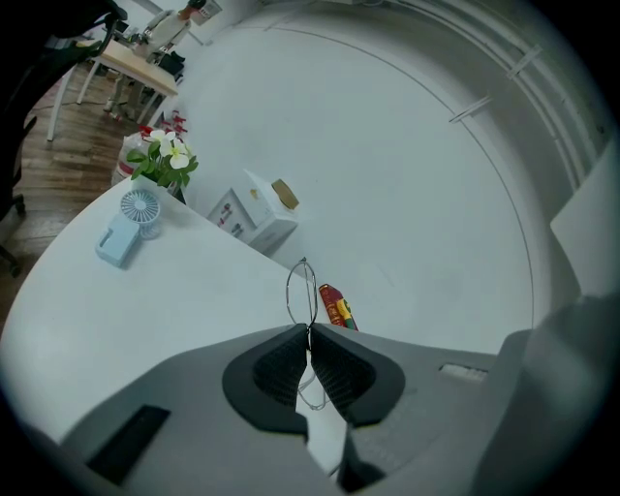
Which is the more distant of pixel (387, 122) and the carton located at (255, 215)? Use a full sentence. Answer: Out of pixel (387, 122) and the carton located at (255, 215), the one further from the camera is pixel (387, 122).
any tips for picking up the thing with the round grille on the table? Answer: grip it gently by its solid body or base and keep the jaws off the grille.
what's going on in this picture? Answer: a gripper is holding a thin wire loop near a white table, with a little fan, some flowers, a white box and a red and yellow packet around it.
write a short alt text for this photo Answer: a black-tipped gripper holding a thin wire loop over a white table with a small blue fan and flowers.
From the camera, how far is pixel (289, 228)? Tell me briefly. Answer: Along the camera's viewing axis, pixel (289, 228) is 31.8 inches out.
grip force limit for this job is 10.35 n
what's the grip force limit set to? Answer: 10.35 n
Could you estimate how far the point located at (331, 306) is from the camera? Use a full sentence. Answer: Looking through the camera, the point located at (331, 306) is about 24.3 inches away.
